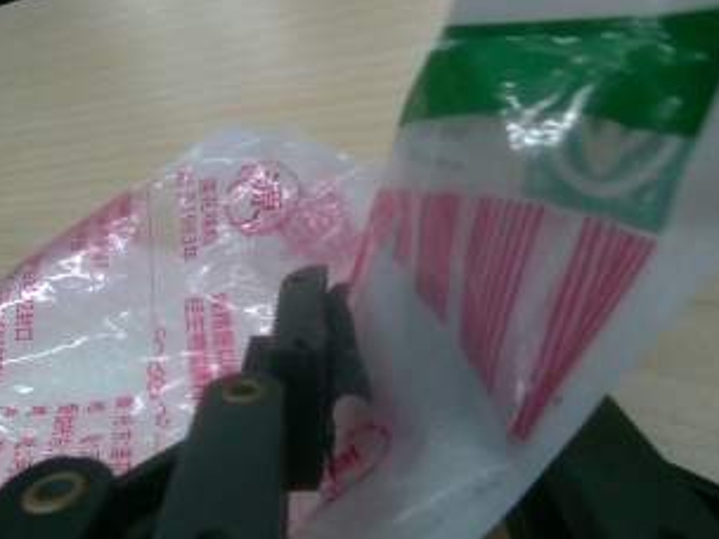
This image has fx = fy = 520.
When you look at this photo, can you tell me which of the two, pixel (x=249, y=83) or pixel (x=24, y=83), is positioned farther away from the camera that took it? Reply in plain English.
Answer: Farther: pixel (x=24, y=83)
Any idea how far pixel (x=199, y=308) is from pixel (x=249, y=83)? Give it in millimeters. Reply in plain English.
Answer: Just about 138 mm.
How far is pixel (x=166, y=62) located from pixel (x=24, y=83)? Give it in millimeters. Reply in plain English.
Answer: About 124 mm, straight-line.
Estimate the camera's range to pixel (x=1, y=521). Give it in millimeters. Reply in plain English.
Answer: Its depth is about 49 mm.
What's the z-distance of pixel (x=199, y=308) from the camera? Give it in millimeters. Reply in plain English.
Answer: Pixel (x=199, y=308) sits about 141 mm away.
Say the depth of pixel (x=166, y=62). Give it in millimeters. Reply in plain English.
Answer: Pixel (x=166, y=62) sits about 279 mm away.
